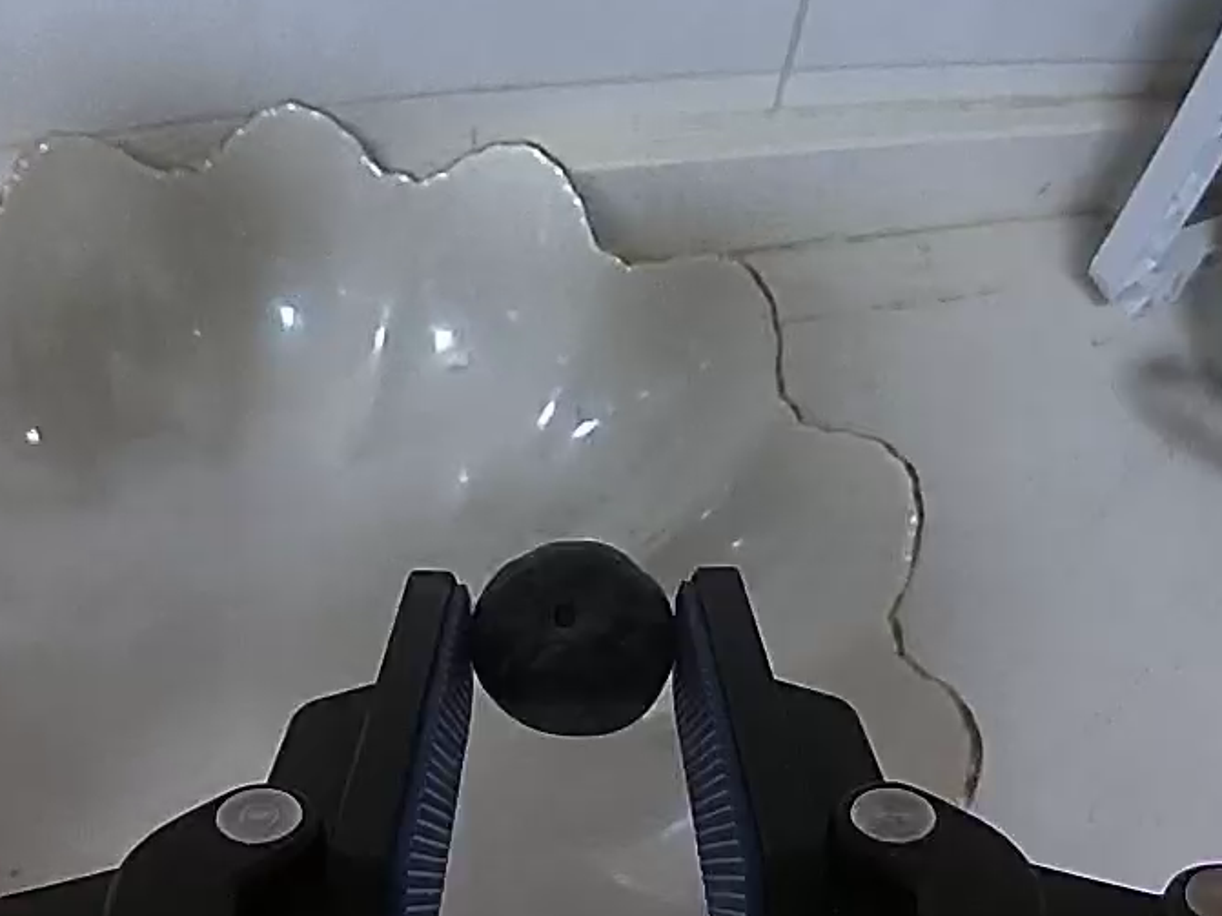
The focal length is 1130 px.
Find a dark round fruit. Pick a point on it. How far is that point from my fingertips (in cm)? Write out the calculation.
Where the fingertips would meet: pixel (582, 610), depth ≈ 12.9 cm
Dark round fruit: pixel (570, 640), depth ≈ 11.3 cm
Forward = object depth − fingertip depth = 11.3 − 12.9 = -1.6 cm
Right of the fingertips ≈ -0.1 cm
Down from the fingertips ≈ -0.1 cm
Distance = √(forward² + right² + down²) = √((-1.6)² + (-0.1)² + (-0.1)²) = 1.6 cm
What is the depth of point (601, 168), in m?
0.33
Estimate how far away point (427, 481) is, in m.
0.29
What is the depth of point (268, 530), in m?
0.28
